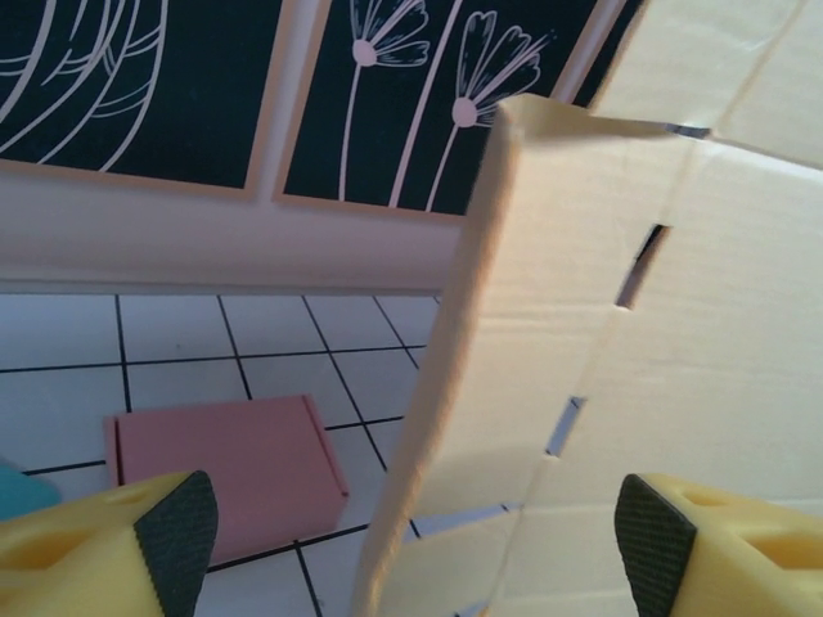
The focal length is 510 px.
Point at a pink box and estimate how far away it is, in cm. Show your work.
Pixel: (264, 453)
Edge pixels: (221, 404), (235, 558)
Size in pixels = √((235 - 221)² + (558 - 404)²) = 155 px
True size ≈ 11.2 cm
Depth = focal length · true size / size in pixels = 510 · 11.2 / 155 = 36.9 cm
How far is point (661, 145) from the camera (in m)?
0.091
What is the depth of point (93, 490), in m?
0.355
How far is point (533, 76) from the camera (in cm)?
61.1
